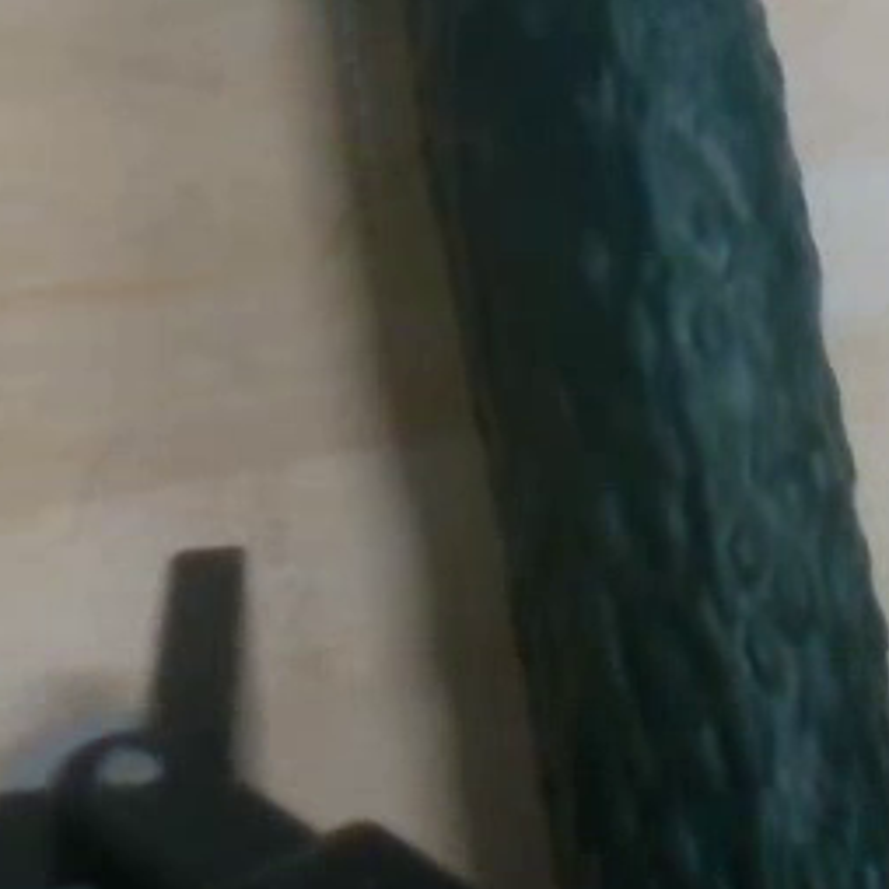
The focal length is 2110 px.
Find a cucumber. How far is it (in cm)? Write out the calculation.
Position in the image: (600, 82)
Edges: (439, 211), (787, 147)
Size in pixels = √((787 - 439)² + (211 - 147)²) = 354 px
Actual size ≈ 3.5 cm
Depth = focal length × actual size / size in pixels = 2110 × 3.5 / 354 = 20.9 cm
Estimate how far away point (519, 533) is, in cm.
20.3
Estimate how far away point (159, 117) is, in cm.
23.9
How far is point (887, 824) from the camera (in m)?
0.185
